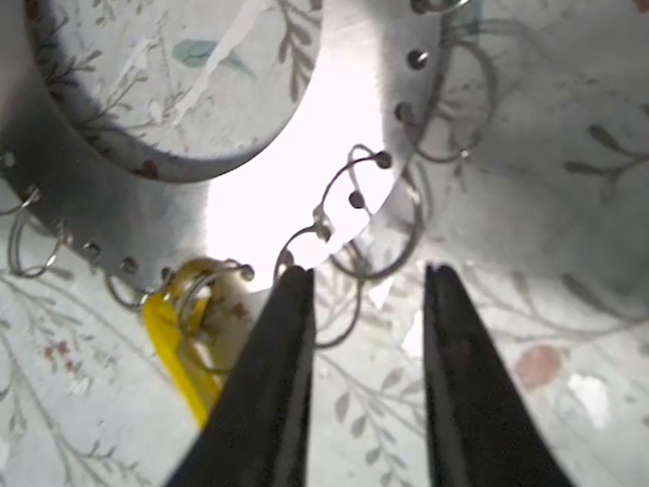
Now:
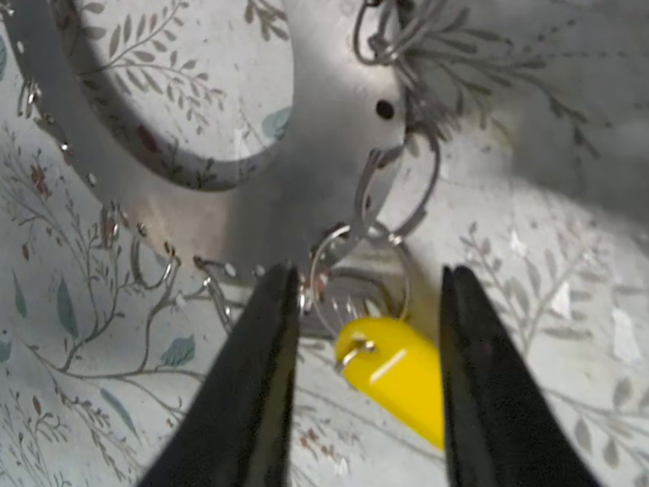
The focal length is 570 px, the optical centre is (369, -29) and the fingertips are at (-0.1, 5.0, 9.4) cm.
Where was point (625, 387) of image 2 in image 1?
[397, 375]
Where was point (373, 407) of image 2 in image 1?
[148, 337]
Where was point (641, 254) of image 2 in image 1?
[461, 275]
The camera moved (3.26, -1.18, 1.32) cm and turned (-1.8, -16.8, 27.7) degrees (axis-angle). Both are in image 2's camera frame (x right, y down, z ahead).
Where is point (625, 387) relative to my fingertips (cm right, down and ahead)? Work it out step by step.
Same point in image 1: (397, 375)
Lens distortion: small, but non-square pixels can throw off triangulation
Depth ≈ 10.5 cm
Right of the camera ≈ 4.8 cm
Down from the camera ≈ 7.2 cm
Offset = (right, down, depth) - fingertips = (4.8, 7.2, 10.5) - (-0.1, 5.0, 9.4) = (4.9, 2.2, 1.1) cm
Would the fingertips close on that exact spot? no
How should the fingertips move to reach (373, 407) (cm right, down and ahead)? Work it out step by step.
Same point in image 1: (148, 337)
Lens distortion: small, but non-square pixels can throw off triangulation
Depth ≈ 14.6 cm
Right of the camera ≈ 0.1 cm
Down from the camera ≈ 10.5 cm
Offset = (right, down, depth) - fingertips = (0.1, 10.5, 14.6) - (-0.1, 5.0, 9.4) = (0.2, 5.5, 5.2) cm
Would the fingertips close on that exact spot? no
